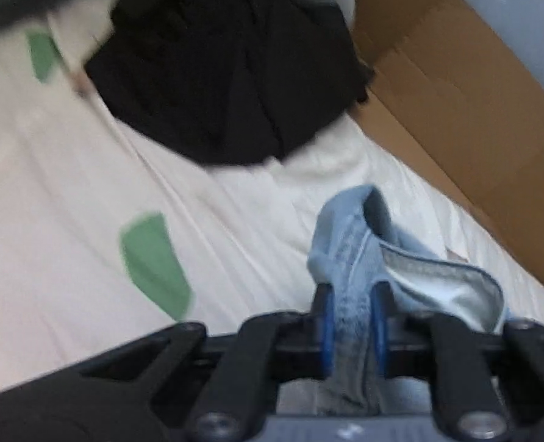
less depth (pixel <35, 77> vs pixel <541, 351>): Pixel <541, 351>.
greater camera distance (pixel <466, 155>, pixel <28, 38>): Pixel <466, 155>.
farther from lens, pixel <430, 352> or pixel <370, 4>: Pixel <370, 4>.
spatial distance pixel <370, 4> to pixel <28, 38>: 21 inches.
